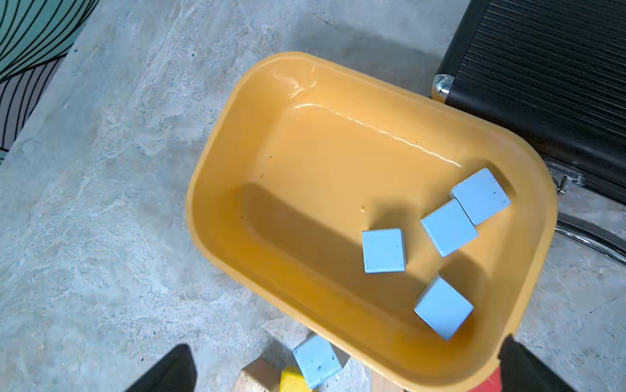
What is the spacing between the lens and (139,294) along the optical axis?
13.61 inches

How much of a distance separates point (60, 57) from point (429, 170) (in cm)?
53.1

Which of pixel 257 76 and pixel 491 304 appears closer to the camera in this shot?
pixel 491 304

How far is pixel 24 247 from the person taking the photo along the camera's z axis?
15.80 inches

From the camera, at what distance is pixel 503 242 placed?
0.24m

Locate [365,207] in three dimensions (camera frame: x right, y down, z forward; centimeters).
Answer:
(4.7, 0.9, 27.9)

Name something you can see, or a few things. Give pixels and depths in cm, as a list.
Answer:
- tray (217, 193): 28.3 cm

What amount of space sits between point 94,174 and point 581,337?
0.48 metres

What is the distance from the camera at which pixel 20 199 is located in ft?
1.36

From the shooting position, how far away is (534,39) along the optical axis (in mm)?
195

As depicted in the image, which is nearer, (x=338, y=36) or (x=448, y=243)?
(x=448, y=243)

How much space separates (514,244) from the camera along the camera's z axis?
0.22 meters

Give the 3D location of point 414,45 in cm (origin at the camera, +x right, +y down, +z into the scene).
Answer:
(9.6, -13.1, 28.7)

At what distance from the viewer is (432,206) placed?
260 mm

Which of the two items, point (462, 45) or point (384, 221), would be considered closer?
point (462, 45)

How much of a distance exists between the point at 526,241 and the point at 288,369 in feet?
0.68

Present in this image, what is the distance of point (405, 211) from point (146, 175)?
0.28m

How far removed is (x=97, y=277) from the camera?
365 millimetres
